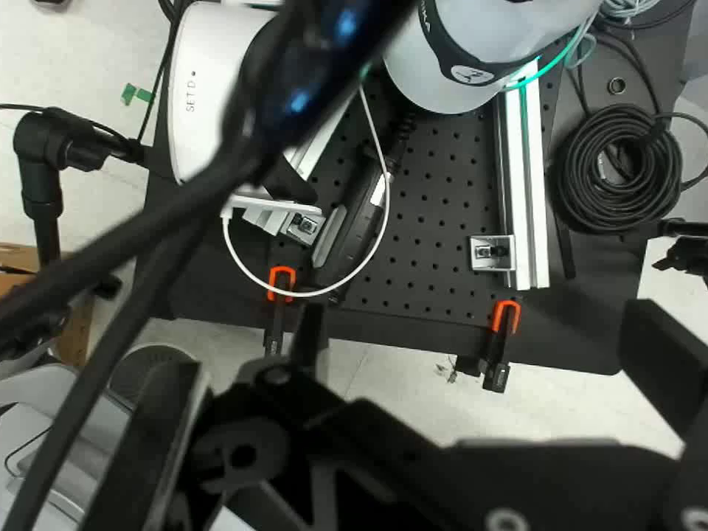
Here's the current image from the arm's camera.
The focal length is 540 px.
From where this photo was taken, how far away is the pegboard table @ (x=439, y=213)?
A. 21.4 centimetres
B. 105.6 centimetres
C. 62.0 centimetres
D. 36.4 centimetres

C.

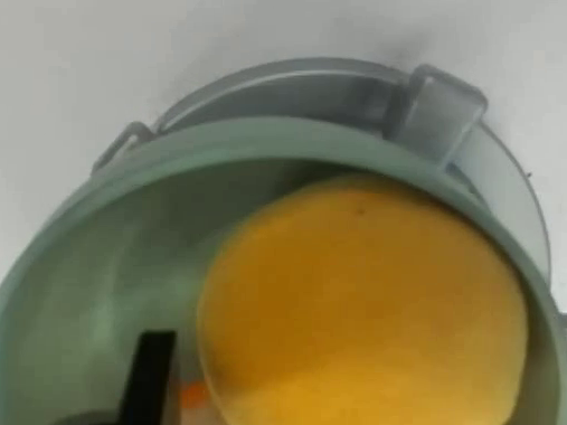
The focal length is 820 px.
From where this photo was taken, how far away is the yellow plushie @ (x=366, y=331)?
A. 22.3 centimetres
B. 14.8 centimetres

B.

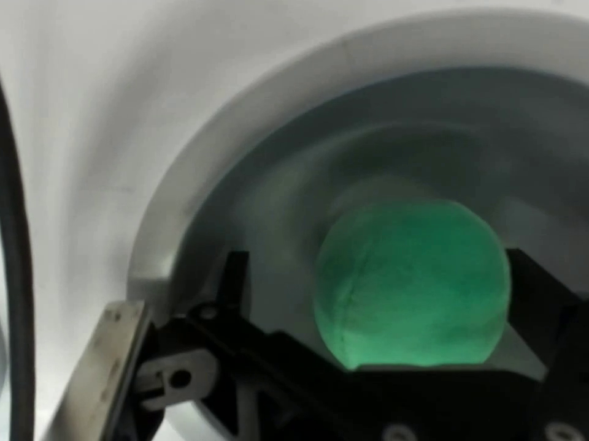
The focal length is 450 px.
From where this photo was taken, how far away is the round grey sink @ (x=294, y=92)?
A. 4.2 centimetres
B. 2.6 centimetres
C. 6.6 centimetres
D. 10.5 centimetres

D.

